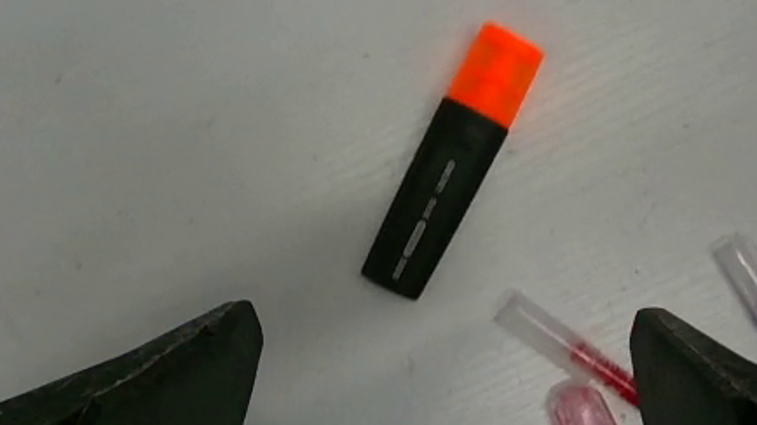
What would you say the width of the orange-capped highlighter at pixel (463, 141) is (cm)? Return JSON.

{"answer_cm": 2.5}

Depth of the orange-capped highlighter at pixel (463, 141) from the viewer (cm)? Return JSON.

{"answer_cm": 24.7}

